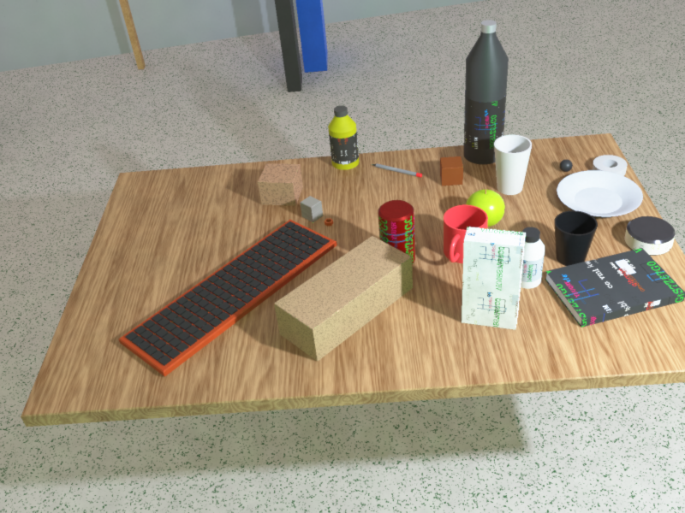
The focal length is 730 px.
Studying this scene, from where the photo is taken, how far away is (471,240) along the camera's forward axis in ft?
3.77

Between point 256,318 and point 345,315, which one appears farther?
point 256,318

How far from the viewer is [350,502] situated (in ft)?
5.78

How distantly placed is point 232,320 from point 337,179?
0.49m

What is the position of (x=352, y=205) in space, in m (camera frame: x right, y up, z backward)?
(0.021, 0.109, -1.568)

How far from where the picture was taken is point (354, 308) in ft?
4.05

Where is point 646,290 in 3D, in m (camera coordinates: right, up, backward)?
(0.525, -0.058, -1.264)

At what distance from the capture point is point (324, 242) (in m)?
1.45

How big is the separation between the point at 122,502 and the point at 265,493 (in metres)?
0.36

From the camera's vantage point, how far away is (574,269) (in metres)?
1.32

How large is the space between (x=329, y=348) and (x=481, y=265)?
0.29m

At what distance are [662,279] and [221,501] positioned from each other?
3.759 ft

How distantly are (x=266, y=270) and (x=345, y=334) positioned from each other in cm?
23.7

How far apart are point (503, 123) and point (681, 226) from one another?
1187mm

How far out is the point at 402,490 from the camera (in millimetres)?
1775

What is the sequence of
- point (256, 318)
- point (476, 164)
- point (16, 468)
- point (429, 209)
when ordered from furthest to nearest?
1. point (16, 468)
2. point (476, 164)
3. point (429, 209)
4. point (256, 318)

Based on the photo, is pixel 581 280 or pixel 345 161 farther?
pixel 345 161

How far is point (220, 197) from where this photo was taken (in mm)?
1636

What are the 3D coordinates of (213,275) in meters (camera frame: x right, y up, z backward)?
(-0.246, -0.037, -1.396)

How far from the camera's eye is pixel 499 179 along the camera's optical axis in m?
1.54

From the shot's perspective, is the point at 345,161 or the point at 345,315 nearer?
the point at 345,315

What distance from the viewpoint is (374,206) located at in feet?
5.11

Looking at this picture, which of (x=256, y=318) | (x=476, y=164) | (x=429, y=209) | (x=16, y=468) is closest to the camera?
(x=256, y=318)
